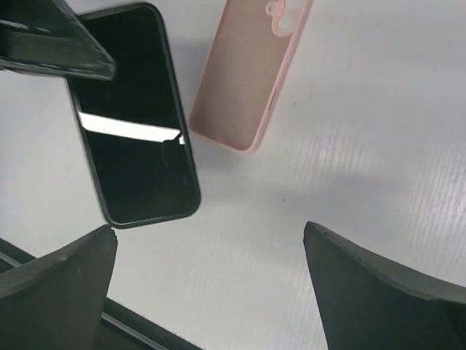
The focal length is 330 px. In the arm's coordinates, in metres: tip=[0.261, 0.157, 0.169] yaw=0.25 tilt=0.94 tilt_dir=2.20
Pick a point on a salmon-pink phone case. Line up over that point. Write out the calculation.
Salmon-pink phone case: at (263, 17)
Where the gripper would land: (291, 205)
Error right in the image: about -0.023 m
Error up in the image: about 0.165 m
Image right, in the arm's axes = (cos(yaw), sin(yaw)) = (cos(0.25), sin(0.25)) = (0.969, 0.247)
Image up, in the arm's axes = (-sin(yaw), cos(yaw)) = (-0.247, 0.969)
Move = error right * image right + error up * image up = -0.023 * (0.969, 0.247) + 0.165 * (-0.247, 0.969) = (-0.063, 0.154) m
Target = tip + move = (0.261, 0.157) + (-0.063, 0.154) = (0.198, 0.311) m
Length of the move = sqrt((-0.063)^2 + 0.154^2) = 0.166 m
Lined up before moving (within 0.02 m)? 0.166 >= 0.02, so no
